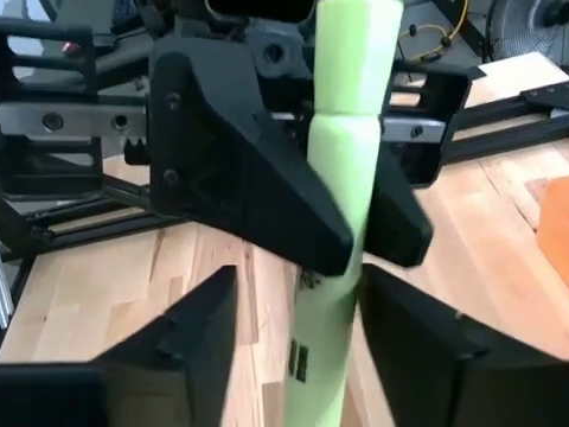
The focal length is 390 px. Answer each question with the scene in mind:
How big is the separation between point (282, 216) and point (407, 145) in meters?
0.122

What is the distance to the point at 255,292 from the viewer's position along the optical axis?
419mm

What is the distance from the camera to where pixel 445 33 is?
2.150 meters

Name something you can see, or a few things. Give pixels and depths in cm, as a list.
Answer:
- green marker [350, 166]: 8.7 cm

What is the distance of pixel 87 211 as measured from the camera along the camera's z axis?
0.541 m

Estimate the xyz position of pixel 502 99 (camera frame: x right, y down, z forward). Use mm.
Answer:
(278, -147, 507)

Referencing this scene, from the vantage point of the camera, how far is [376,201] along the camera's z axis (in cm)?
9.3

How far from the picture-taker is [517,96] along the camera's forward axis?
0.500m

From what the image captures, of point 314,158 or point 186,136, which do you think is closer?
point 314,158

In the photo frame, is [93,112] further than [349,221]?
Yes

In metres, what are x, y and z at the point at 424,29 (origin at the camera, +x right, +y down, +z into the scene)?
(0.802, -1.057, 2.244)

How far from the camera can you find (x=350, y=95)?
0.084 m

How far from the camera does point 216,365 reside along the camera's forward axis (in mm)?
77

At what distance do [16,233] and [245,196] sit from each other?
52.9 centimetres

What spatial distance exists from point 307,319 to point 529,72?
1.997 feet

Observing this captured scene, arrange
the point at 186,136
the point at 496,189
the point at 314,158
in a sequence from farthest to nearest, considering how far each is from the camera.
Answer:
the point at 496,189, the point at 186,136, the point at 314,158

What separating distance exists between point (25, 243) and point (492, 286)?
1.869ft

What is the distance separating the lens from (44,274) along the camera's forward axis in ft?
1.639
